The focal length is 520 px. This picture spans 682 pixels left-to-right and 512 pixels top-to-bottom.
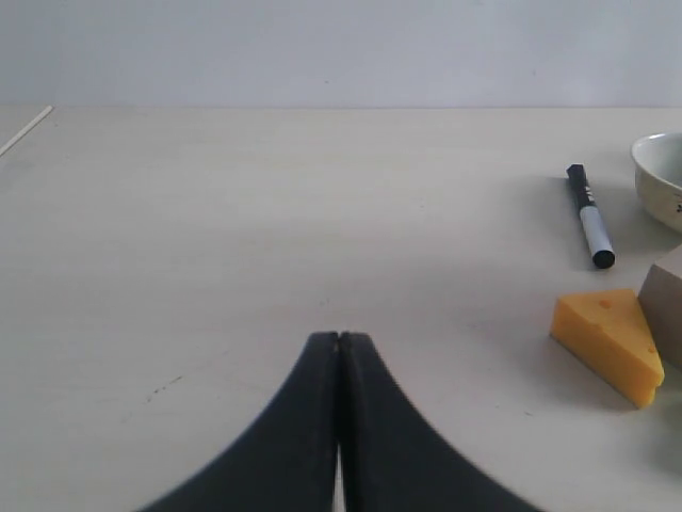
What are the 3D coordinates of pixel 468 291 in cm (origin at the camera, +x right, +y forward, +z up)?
(9.4, 38.2, -4.3)

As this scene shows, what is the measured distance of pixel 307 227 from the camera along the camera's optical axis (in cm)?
45.6

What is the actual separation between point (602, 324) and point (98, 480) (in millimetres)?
288

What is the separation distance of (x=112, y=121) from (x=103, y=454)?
473mm

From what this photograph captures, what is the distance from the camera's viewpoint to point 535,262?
1.340 feet

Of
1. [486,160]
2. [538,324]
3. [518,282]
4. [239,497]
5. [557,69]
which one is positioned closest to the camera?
[239,497]

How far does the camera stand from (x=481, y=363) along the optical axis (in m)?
0.328

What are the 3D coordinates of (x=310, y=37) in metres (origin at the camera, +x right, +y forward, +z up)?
(-0.034, 0.629, 0.232)

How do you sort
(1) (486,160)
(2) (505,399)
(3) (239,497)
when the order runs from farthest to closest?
(1) (486,160) → (2) (505,399) → (3) (239,497)

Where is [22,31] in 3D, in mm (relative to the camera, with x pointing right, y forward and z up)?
(-383, 642, 244)

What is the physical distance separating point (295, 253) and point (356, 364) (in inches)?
12.99

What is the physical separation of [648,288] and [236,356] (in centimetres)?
25.6

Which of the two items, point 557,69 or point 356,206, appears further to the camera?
point 557,69

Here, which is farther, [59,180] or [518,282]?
[59,180]

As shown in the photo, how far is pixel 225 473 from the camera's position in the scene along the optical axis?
65 mm

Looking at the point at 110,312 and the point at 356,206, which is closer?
the point at 110,312

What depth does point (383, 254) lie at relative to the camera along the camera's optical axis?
0.422 m

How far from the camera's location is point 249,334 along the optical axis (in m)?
0.356

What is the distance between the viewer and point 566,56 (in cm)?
62.9

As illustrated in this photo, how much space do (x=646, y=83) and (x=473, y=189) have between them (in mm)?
316

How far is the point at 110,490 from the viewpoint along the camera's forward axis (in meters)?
0.272

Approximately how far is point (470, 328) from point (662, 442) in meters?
0.120

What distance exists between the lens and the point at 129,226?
1.519 ft
